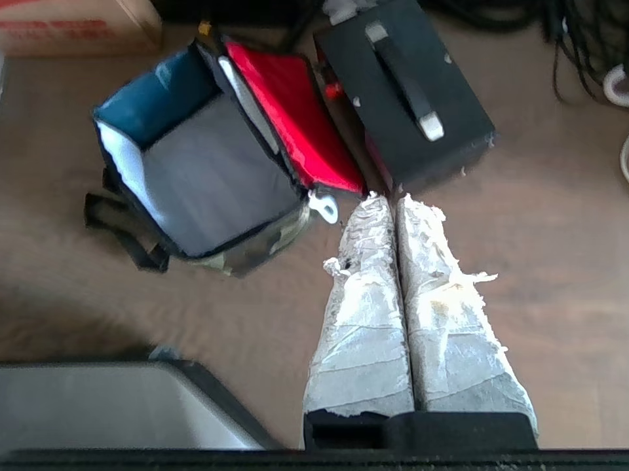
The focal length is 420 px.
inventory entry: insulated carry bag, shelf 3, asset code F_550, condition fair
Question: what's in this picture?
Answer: a gripper with two tape-wrapped fingers is pointing at an open bag and a black box with a handle on a brown floor.

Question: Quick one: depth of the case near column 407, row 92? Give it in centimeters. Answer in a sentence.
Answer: The distance between the lens and the case near column 407, row 92 is 58.3 cm.

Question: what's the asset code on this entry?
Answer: F_550

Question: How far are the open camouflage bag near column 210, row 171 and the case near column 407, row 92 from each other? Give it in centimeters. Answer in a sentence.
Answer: Measured point to point, the open camouflage bag near column 210, row 171 and the case near column 407, row 92 are 37.3 cm apart.

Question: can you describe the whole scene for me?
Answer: it's a view down at a brown floor, with an open bag with a red lid lying next to a black box that has a handle on top. two worn, whitish wrapped gripper fingers reach in from the bottom, and a grey panel with a dark edge sits at the lower left. there's a cardboard-coloured package at the top left and some dark cables at the top right.

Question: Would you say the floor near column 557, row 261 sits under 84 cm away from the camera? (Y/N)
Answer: Y

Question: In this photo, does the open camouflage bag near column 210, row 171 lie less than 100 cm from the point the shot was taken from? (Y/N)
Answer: Y

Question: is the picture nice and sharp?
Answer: not really, it's a bit soft and grainy, though the main things are still easy to make out.

